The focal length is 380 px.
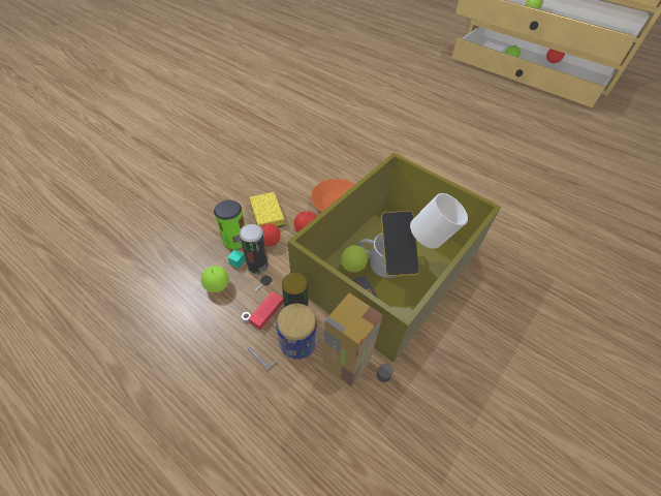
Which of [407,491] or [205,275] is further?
[205,275]

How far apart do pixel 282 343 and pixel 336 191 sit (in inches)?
20.74

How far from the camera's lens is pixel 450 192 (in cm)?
94.3

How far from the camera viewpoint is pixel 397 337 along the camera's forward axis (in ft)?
2.433

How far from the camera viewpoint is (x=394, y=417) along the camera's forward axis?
0.750 meters

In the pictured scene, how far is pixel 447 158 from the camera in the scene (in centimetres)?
126.2

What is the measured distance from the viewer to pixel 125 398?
29.84 inches

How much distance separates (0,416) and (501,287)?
1.101 meters

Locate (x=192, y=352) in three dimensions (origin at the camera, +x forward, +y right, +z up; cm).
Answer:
(82.0, -29.6, -22.5)

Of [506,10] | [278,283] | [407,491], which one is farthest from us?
[506,10]

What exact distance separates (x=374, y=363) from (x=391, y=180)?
49.6cm

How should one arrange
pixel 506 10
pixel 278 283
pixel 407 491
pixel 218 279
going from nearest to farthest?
pixel 407 491, pixel 218 279, pixel 278 283, pixel 506 10

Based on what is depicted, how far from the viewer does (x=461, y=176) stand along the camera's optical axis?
1209 mm

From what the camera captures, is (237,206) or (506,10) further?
(506,10)

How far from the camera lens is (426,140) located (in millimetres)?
1323

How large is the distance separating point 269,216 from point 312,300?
0.275 metres

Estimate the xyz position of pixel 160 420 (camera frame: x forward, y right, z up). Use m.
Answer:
(0.735, -0.327, -0.331)

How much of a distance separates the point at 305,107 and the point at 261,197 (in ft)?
1.721

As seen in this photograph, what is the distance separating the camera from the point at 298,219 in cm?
99.3

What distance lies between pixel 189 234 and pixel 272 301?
326 millimetres

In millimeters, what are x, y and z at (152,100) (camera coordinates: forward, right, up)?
(1424, -664, 548)

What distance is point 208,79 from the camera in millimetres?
1534

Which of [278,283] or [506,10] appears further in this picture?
[506,10]
